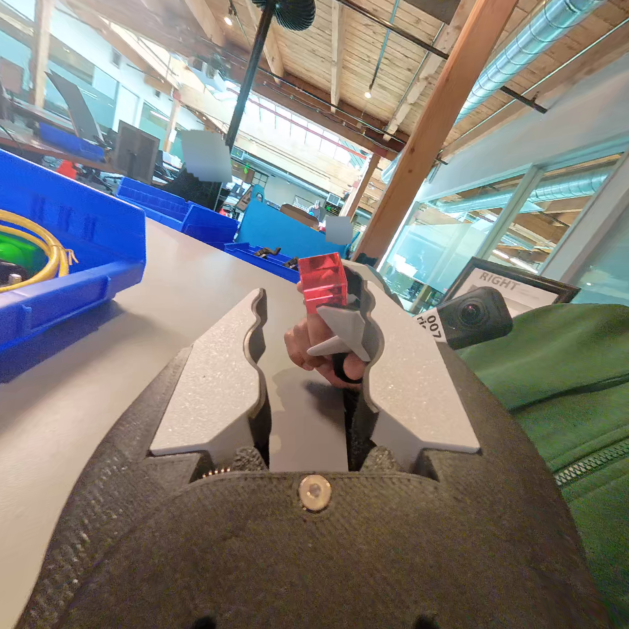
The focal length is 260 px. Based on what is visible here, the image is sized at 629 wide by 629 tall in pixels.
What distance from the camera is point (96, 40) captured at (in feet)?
14.493

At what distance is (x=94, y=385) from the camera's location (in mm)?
189

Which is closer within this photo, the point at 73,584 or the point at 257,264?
the point at 73,584

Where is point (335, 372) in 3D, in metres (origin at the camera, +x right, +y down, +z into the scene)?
(0.020, 0.055, 0.250)

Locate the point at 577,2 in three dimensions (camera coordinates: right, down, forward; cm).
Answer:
(140.4, -166.4, 140.9)

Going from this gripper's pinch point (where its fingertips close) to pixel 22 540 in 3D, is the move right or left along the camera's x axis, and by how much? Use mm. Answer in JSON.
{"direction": "left", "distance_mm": 122}

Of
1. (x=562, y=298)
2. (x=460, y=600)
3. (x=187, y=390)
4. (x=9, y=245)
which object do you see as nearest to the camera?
(x=460, y=600)

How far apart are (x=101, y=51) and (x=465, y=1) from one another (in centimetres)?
570.9

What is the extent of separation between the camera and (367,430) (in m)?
0.075

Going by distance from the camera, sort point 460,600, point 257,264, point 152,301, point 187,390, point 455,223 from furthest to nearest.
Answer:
point 455,223, point 257,264, point 152,301, point 187,390, point 460,600

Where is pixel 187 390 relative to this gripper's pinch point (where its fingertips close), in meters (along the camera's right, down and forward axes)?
(-0.037, 0.038, -0.077)

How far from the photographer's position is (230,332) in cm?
9.7

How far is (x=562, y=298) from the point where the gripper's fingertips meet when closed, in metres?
0.649

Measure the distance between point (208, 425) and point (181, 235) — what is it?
2.311ft

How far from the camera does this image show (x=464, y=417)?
0.068 meters

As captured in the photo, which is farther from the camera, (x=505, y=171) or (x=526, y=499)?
(x=505, y=171)

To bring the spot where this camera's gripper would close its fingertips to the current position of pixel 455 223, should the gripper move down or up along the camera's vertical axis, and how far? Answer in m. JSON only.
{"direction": "up", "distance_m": 1.366}

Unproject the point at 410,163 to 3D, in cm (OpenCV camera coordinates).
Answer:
(58.6, -91.4, 160.2)

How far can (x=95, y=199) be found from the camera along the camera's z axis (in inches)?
10.27

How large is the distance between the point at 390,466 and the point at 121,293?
35.3cm

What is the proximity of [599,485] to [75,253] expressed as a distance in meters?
0.475

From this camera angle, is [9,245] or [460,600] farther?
[9,245]

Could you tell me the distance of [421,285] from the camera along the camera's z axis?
181.13 inches

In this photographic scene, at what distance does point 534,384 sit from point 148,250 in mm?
575

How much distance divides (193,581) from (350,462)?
21.3 cm

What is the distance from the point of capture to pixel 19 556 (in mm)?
106

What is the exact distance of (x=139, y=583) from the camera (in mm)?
40
